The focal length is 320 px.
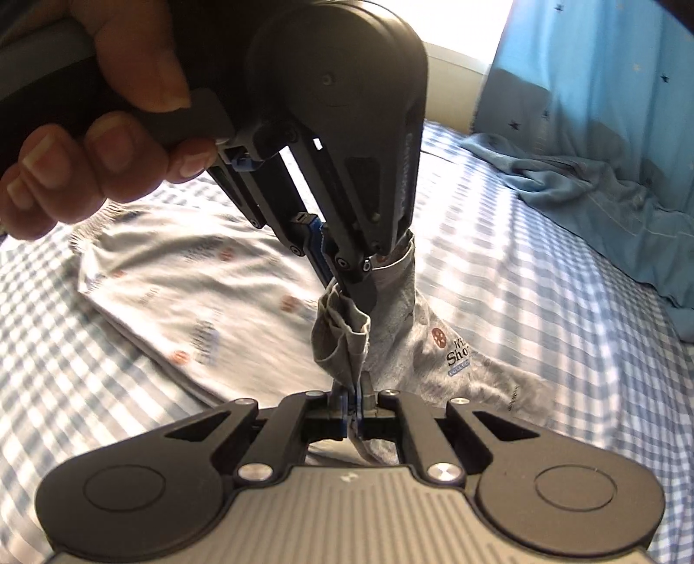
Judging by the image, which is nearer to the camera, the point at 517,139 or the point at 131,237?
the point at 131,237

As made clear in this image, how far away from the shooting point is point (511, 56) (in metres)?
0.705

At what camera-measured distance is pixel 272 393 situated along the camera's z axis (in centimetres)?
25.4

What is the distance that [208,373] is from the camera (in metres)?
0.252

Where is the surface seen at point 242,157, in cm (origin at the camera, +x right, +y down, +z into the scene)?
(-4.2, -5.6, 11.1)

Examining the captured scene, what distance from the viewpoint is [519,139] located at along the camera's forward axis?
0.893m

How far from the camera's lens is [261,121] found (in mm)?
84

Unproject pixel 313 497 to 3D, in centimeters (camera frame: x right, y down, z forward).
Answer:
(-0.7, 3.5, 5.0)

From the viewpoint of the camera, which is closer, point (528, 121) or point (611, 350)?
point (611, 350)

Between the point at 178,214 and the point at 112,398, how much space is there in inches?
9.77

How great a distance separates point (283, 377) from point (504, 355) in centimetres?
24.2

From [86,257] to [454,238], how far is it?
0.514m

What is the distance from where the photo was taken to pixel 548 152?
0.864 metres

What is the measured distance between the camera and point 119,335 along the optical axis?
0.845 ft

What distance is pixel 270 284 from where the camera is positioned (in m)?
0.321

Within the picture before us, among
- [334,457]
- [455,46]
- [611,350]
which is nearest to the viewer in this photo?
[334,457]

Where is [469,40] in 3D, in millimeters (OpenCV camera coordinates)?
(419, -912, 792)

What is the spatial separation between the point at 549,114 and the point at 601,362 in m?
0.886

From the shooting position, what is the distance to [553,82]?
706 mm

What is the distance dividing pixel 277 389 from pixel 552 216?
719 mm

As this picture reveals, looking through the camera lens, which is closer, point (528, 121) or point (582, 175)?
point (582, 175)

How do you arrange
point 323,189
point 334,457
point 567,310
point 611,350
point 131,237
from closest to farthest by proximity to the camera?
point 323,189 → point 334,457 → point 131,237 → point 611,350 → point 567,310

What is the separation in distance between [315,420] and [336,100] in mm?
91
